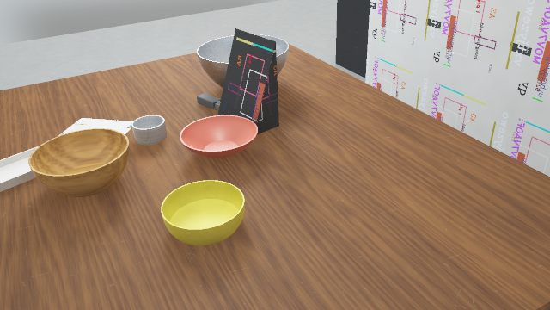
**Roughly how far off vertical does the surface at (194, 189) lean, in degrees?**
7

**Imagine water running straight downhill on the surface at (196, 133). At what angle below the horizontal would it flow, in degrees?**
42

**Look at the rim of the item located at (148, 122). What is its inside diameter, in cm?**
3.7

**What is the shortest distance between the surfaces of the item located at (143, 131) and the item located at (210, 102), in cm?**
8.3

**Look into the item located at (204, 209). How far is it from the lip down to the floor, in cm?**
1.9

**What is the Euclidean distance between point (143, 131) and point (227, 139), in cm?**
10.1

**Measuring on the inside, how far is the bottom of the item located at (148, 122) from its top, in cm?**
1.8

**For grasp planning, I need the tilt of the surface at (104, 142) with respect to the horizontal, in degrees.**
69

